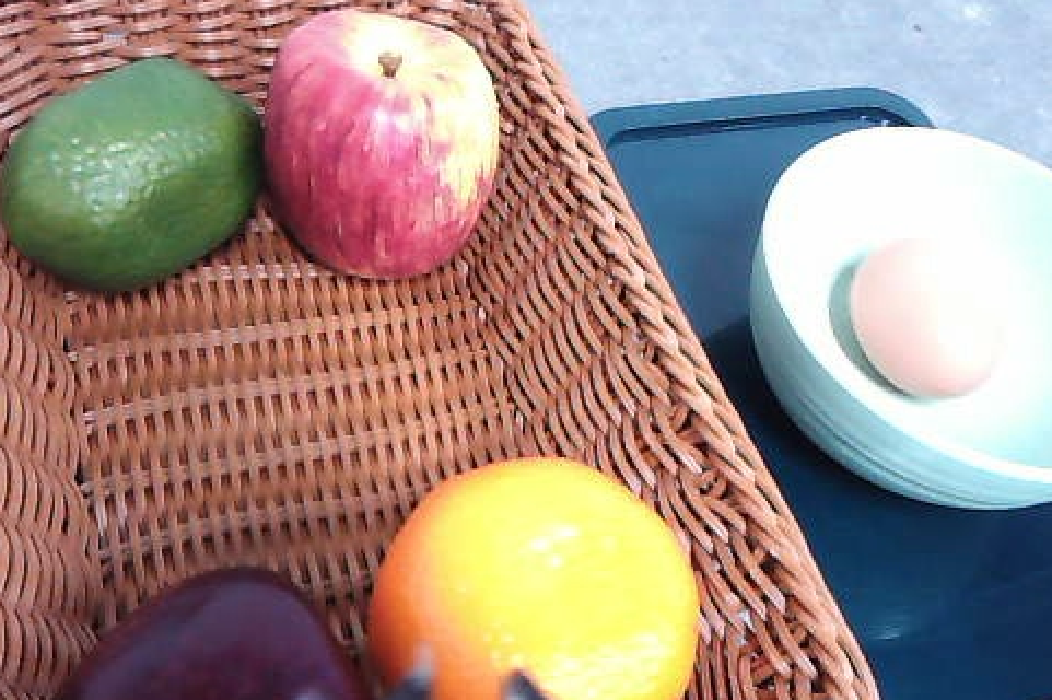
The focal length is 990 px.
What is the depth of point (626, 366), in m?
0.28
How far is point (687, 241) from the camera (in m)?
0.38
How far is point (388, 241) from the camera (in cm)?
29.4
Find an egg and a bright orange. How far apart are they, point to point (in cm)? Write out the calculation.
Egg: pixel (932, 296), depth ≈ 33.8 cm
Bright orange: pixel (532, 565), depth ≈ 21.8 cm
Difference across the image ≈ 16.2 cm
Depth difference = 33.8 - 21.8 = 12.0 cm
Distance = √(difference across the image² + depth difference²) = √(16.2² + 12.0²) = 20.2 cm
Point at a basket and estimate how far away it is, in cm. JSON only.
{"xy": [90, 449], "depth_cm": 28.3}
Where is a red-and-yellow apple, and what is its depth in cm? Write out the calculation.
Pixel: (383, 103)
Opposite edges: (381, 16), (381, 276)
Apparent size = 276 - 16 = 260 px
Physical size ≈ 7.5 cm
Distance from the camera = focal length · physical size / apparent size = 990 · 7.5 / 260 = 28.6 cm
